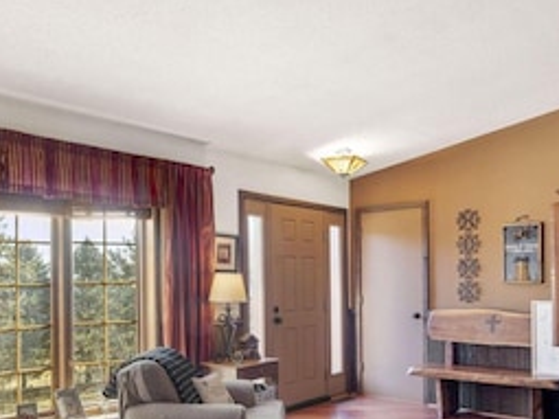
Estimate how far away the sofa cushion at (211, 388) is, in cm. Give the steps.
Endpoints: (211, 372), (224, 404)
True size ≈ 21.2 cm
Apparent size = sqrt((224 - 211)^2 + (404 - 372)^2) = 35 px
Focal length ≈ 580 px
Depth = focal length * true size / apparent size = 580 * 21.2 / 35 = 351.3 cm
